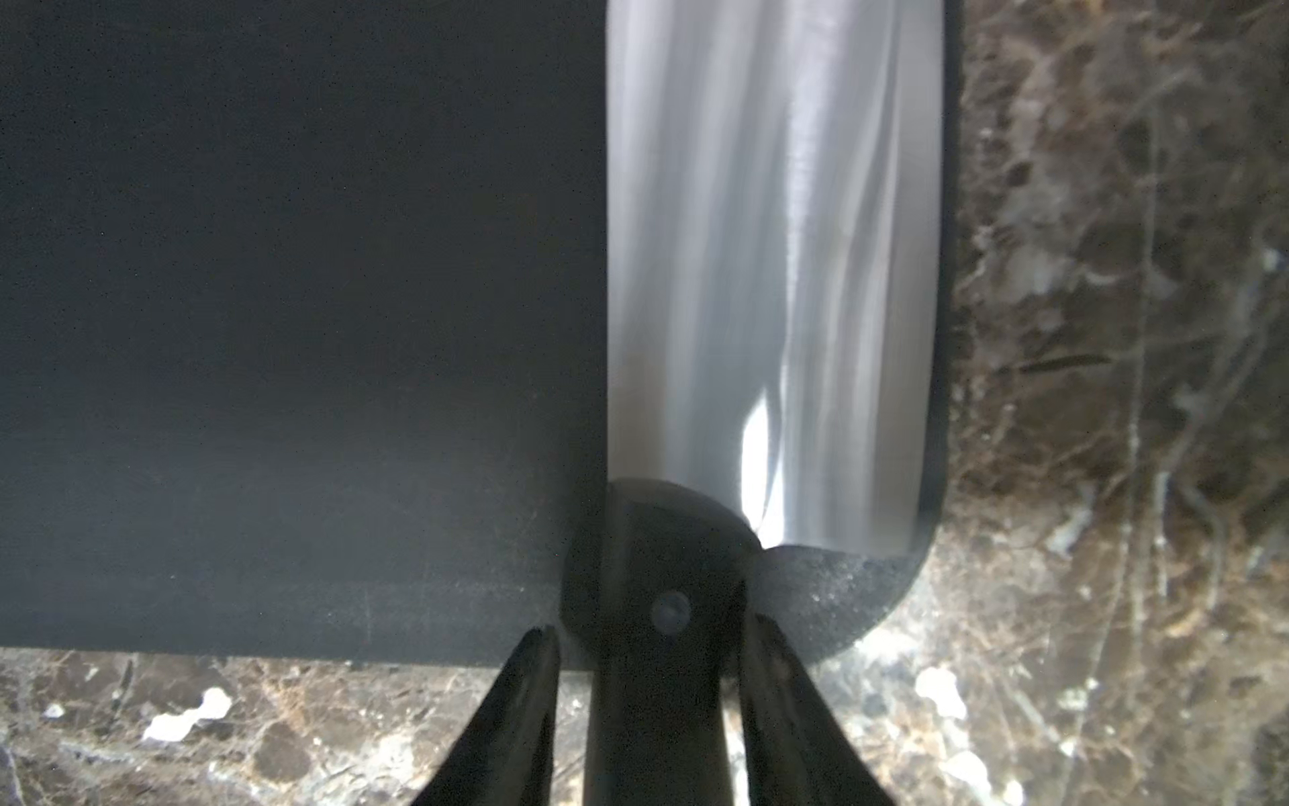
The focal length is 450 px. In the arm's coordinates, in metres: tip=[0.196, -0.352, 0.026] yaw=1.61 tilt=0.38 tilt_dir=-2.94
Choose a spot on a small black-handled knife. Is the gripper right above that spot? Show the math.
Small black-handled knife: pixel (767, 280)
Going straight down, the gripper lands at: (639, 638)
Offset right in the image ≈ 0.027 m
Offset up in the image ≈ 0.072 m
Image right, in the arm's axes = (cos(yaw), sin(yaw)) = (cos(1.61), sin(1.61)) = (-0.039, 0.999)
Image up, in the arm's axes = (-sin(yaw), cos(yaw)) = (-0.999, -0.039)
Move = offset right · image right + offset up · image up = 0.027 · (-0.039, 0.999) + 0.072 · (-0.999, -0.039) = (-0.073, 0.024) m
Target = tip + move = (0.196, -0.352) + (-0.073, 0.024) = (0.123, -0.328) m
Distance to move = √((-0.073)² + 0.024²) = 0.077 m
Lined up (within 0.02 m)? 0.077 ≥ 0.02, so no
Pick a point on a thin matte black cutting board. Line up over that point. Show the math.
Thin matte black cutting board: pixel (280, 314)
Going straight down, the gripper lands at: (639, 638)
Offset right in the image ≈ -0.087 m
Offset up in the image ≈ 0.066 m
Image right, in the arm's axes = (cos(yaw), sin(yaw)) = (cos(1.61), sin(1.61)) = (-0.039, 0.999)
Image up, in the arm's axes = (-sin(yaw), cos(yaw)) = (-0.999, -0.039)
Move = offset right · image right + offset up · image up = -0.087 · (-0.039, 0.999) + 0.066 · (-0.999, -0.039) = (-0.063, -0.089) m
Target = tip + move = (0.196, -0.352) + (-0.063, -0.089) = (0.133, -0.441) m
Distance to move = √((-0.063)² + (-0.089)²) = 0.109 m
Lined up before moving (within 0.02 m)? 0.109 ≥ 0.02, so no
